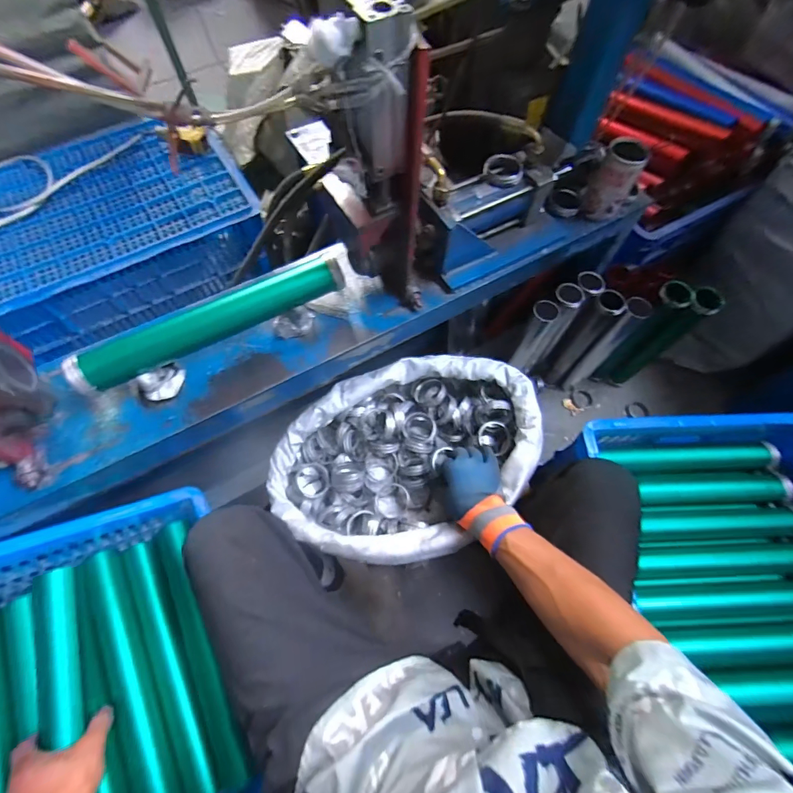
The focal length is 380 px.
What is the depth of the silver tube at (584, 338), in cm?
90.1
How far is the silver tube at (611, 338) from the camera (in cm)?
88.5
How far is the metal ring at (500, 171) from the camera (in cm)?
58.8
